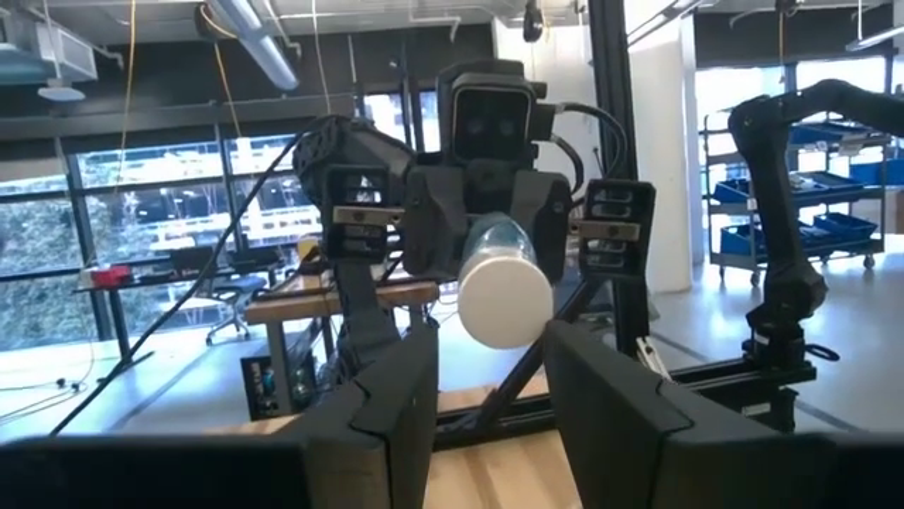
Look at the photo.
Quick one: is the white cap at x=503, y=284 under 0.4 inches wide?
no
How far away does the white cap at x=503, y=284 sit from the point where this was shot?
Approximately 11.1 centimetres.
